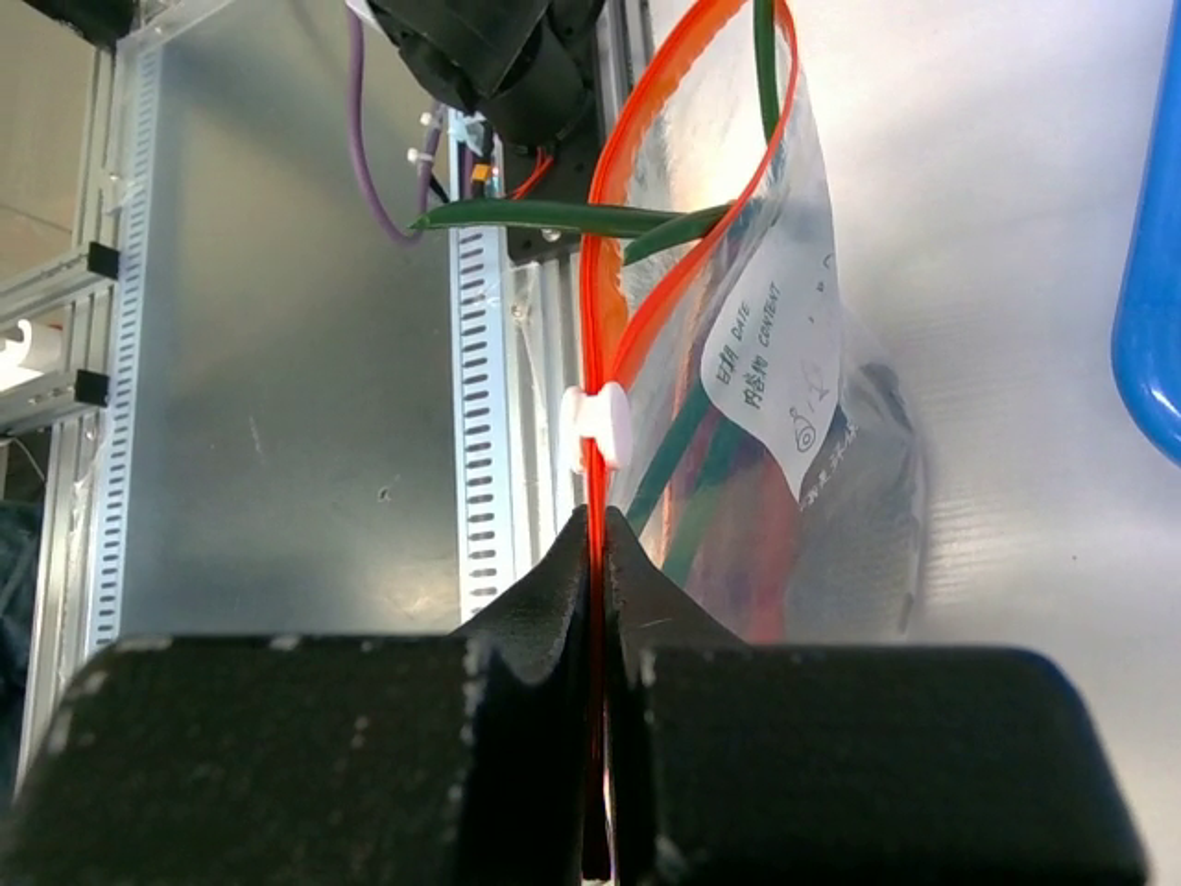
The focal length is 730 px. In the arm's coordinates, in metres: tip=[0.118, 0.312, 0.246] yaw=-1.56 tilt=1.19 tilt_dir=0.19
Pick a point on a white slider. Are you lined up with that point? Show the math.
White slider: at (596, 421)
Going straight down, the gripper lands at: (795, 590)
Gap right in the picture ~ 0.012 m (measured in the arm's xy plane; from this camera angle, the point appears left of the landing spot)
Gap up in the picture ~ 0.016 m
Picture right, in the arm's axes = (cos(yaw), sin(yaw)) = (cos(-1.56), sin(-1.56)) = (0.011, -1.000)
Picture up, in the arm's axes = (-sin(yaw), cos(yaw)) = (1.000, 0.011)
Move = gap right * picture right + gap up * picture up = 0.012 * (0.011, -1.000) + 0.016 * (1.000, 0.011) = (0.016, -0.012) m
Goal = tip + move = (0.118, 0.312) + (0.016, -0.012) = (0.134, 0.300) m
Length of the move = sqrt(0.016**2 + (-0.012)**2) = 0.02000 m
Lined up (within 0.02 m)? 0.02000 >= 0.02, so no
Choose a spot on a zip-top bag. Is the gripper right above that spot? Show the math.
Zip-top bag: at (811, 370)
Going straight down, the gripper lands at: (795, 590)
Gap right in the picture ~ 0.037 m
Gap up in the picture ~ 0.056 m
Picture right, in the arm's axes = (cos(yaw), sin(yaw)) = (cos(-1.56), sin(-1.56)) = (0.011, -1.000)
Picture up, in the arm's axes = (-sin(yaw), cos(yaw)) = (1.000, 0.011)
Move = gap right * picture right + gap up * picture up = 0.037 * (0.011, -1.000) + 0.056 * (1.000, 0.011) = (0.056, -0.036) m
Goal = tip + move = (0.118, 0.312) + (0.056, -0.036) = (0.174, 0.276) m
Length of the move = sqrt(0.056**2 + (-0.036)**2) = 0.067 m
Lined up (within 0.02 m)? 0.067 >= 0.02, so no
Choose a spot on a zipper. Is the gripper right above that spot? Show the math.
Zipper: at (595, 349)
Going straight down, the gripper lands at: (795, 590)
Gap right in the picture ~ 0.009 m (measured in the arm's xy plane; from this camera angle, the point appears left of the landing spot)
Gap up in the picture ~ 0.032 m
Picture right, in the arm's axes = (cos(yaw), sin(yaw)) = (cos(-1.56), sin(-1.56)) = (0.011, -1.000)
Picture up, in the arm's axes = (-sin(yaw), cos(yaw)) = (1.000, 0.011)
Move = gap right * picture right + gap up * picture up = 0.009 * (0.011, -1.000) + 0.032 * (1.000, 0.011) = (0.032, -0.009) m
Goal = tip + move = (0.118, 0.312) + (0.032, -0.009) = (0.150, 0.303) m
Length of the move = sqrt(0.032**2 + (-0.009)**2) = 0.033 m
Lined up (within 0.02 m)? 0.033 >= 0.02, so no
